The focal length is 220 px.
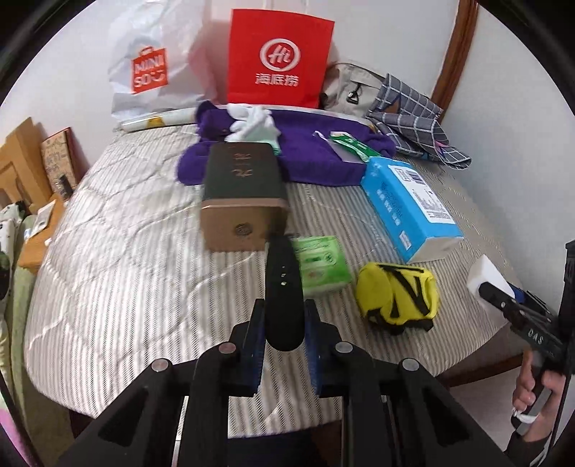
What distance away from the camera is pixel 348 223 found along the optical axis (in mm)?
278

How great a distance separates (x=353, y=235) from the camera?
26.7 cm

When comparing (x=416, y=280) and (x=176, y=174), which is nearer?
(x=416, y=280)

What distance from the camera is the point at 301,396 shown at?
0.504 ft

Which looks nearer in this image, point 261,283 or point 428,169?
point 261,283

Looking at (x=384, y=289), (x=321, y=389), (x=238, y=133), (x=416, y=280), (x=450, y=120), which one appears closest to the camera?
(x=321, y=389)

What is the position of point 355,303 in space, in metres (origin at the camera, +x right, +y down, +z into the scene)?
(0.073, 0.055, 0.214)

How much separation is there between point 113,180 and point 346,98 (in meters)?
0.550

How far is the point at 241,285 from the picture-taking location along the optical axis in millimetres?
207

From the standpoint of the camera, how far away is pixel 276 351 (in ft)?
0.576

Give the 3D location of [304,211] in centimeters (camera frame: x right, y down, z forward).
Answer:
(2.6, -4.9, 27.9)

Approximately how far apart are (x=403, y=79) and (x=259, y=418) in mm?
897

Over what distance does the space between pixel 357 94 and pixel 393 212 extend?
39.5 cm

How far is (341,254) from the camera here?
0.215 m

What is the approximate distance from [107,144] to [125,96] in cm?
11.5

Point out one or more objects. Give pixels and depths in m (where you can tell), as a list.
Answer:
- purple towel (316, 155)
- black strap (282, 295): 0.108 m
- table (119, 287): 0.179 m
- dark box (243, 194): 0.187 m
- green tissue pack (322, 264): 0.205 m
- yellow pouch (397, 296): 0.200 m

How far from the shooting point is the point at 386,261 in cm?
25.0

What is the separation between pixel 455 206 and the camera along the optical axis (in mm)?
380
